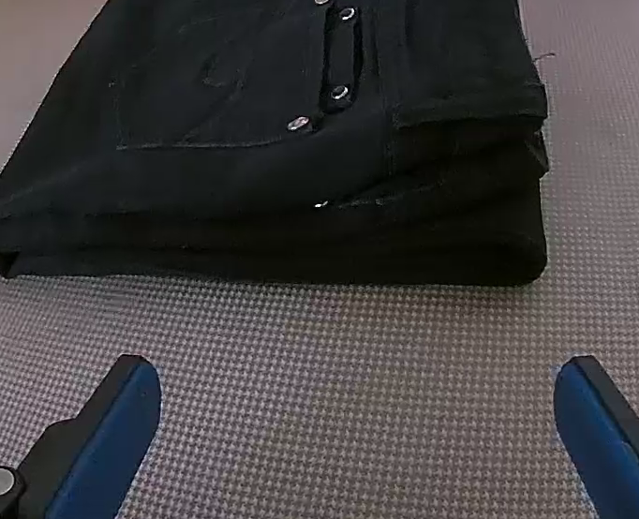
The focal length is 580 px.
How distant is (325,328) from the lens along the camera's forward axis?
19.2cm

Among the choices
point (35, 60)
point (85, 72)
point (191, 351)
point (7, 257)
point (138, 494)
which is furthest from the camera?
point (35, 60)

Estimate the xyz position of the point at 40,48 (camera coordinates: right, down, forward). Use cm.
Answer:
(-21.8, -15.7, 38.6)

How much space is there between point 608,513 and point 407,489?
0.08 m

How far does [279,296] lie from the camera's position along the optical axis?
20.4cm

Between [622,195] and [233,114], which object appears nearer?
[622,195]

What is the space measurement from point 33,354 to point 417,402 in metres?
0.15

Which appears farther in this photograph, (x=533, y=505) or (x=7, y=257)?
(x=7, y=257)

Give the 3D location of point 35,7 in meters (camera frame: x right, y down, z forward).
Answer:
(-0.268, -0.224, 0.450)

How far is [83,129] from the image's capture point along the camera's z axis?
0.26 metres

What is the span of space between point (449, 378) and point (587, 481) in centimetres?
8.3

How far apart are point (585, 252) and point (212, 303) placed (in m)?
0.14

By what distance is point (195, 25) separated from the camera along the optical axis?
30.0 cm

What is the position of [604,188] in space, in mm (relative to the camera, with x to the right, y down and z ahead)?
(112, -26, 206)

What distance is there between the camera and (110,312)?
0.695 feet

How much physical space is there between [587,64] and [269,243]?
0.19 meters

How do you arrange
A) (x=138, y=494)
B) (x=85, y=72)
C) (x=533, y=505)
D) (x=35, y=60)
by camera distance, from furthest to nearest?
(x=35, y=60), (x=85, y=72), (x=138, y=494), (x=533, y=505)

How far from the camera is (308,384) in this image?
0.18 meters

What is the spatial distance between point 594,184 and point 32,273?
0.24 m

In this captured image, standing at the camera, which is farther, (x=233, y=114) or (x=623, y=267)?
(x=233, y=114)

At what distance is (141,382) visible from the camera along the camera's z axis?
0.345 ft

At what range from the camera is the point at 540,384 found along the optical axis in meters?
0.16

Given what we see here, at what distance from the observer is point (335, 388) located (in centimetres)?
17.7
